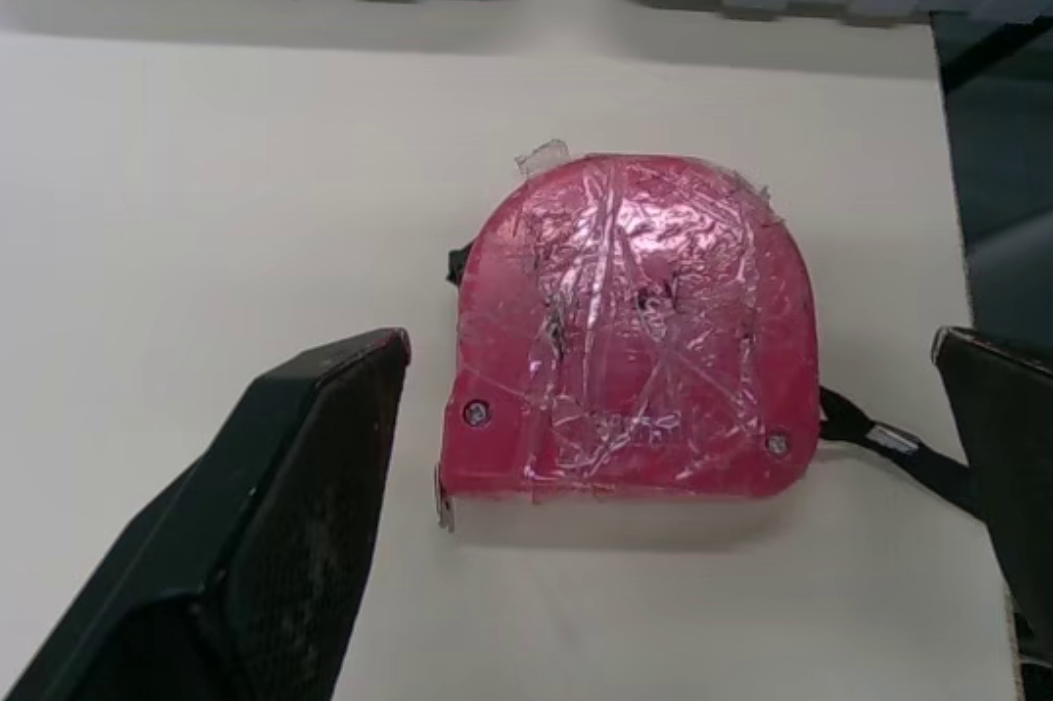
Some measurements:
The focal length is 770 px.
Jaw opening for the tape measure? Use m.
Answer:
0.056 metres
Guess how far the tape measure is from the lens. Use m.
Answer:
0.121 metres
